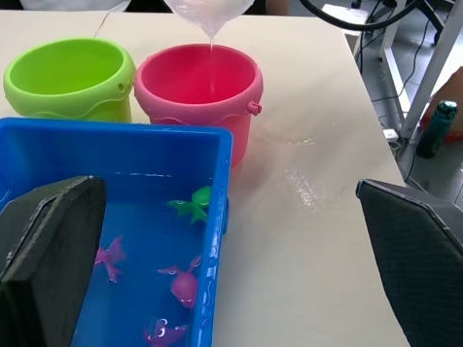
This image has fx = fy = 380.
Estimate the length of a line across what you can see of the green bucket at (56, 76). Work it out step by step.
Physical span ≈ 11.8 cm
Opposite edges: (5, 74), (132, 81)
Apparent span = sqrt((132 - 5)^2 + (81 - 74)^2) = 127 px
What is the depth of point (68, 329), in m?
0.070
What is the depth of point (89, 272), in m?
0.083
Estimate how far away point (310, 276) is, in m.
0.306
